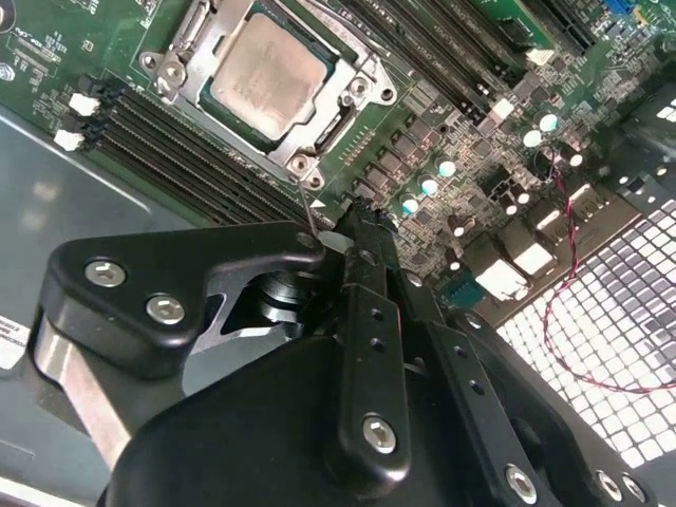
Question: Where along the depth axis is the cpu cover seen at (322,127), counting from the camera?
Answer: 19.7 cm

Question: How far is the seated cpu seen at (265,72) from where the picture was taken?
Answer: 18.3 cm

Question: Report the point-to-point distance between pixel (658,451) and pixel (288,311).
Answer: 12.9 cm

Question: Estimate, in the real 3D scene, the distance from the cpu cover seen at (322,127) to the seated cpu seen at (265,72).
Answer: 3.5 cm

Question: In terms of distance to the camera, which is greater: pixel (507,105) or pixel (658,451)?
Answer: Pixel (507,105)

Question: What is the direct line distance between pixel (324,360) and pixel (26,45)?
Answer: 20.7 cm

Question: Is the distance from the camera to pixel (324,360) smaller than the distance from the camera to pixel (26,45)? Return a boolean.
Answer: True

Question: I need the actual distance from pixel (630,377) to pixel (514,339), not the on-screen one.
Answer: 5.7 cm

